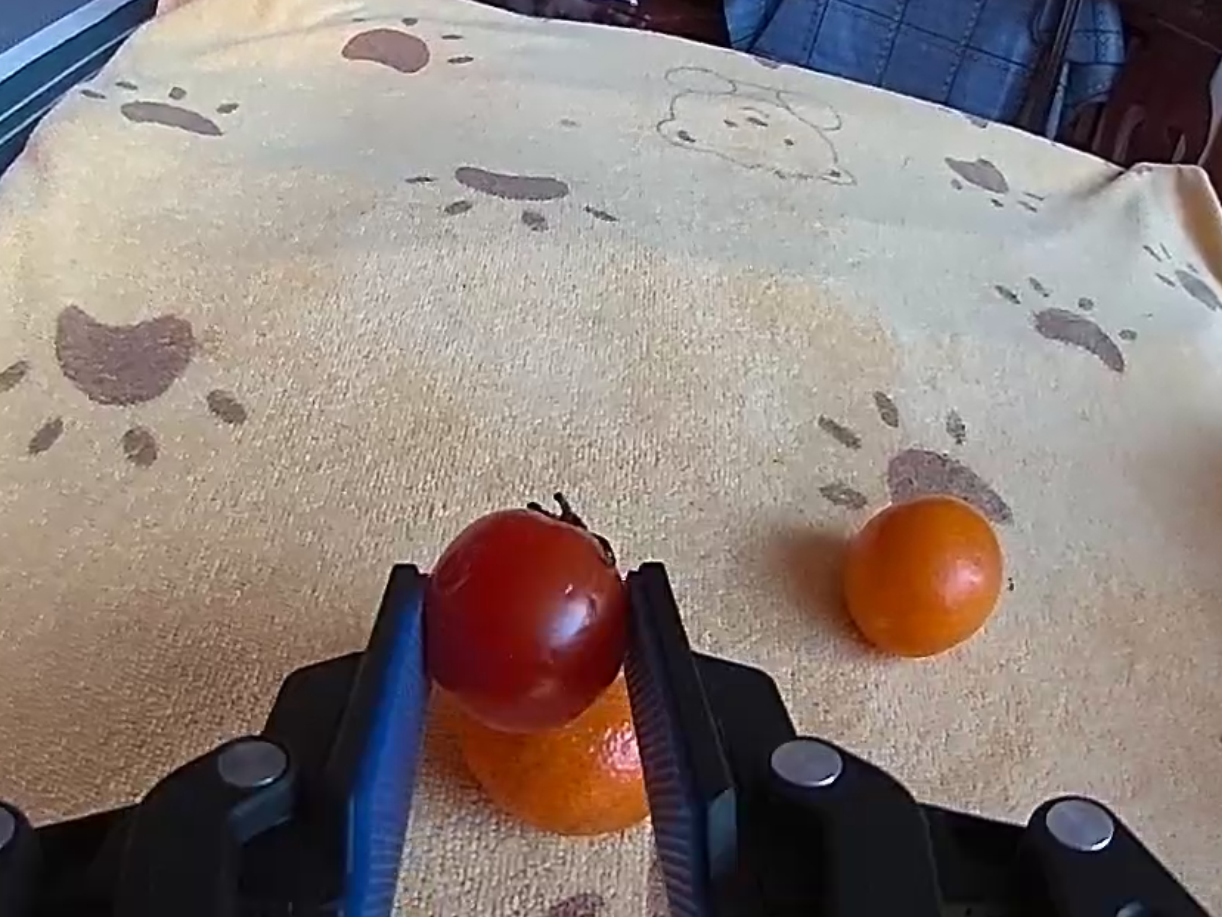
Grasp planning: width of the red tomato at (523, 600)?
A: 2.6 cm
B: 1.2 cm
A
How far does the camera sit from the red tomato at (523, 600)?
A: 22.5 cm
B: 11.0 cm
B
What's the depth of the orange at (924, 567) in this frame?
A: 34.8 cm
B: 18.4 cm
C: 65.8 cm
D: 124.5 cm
B
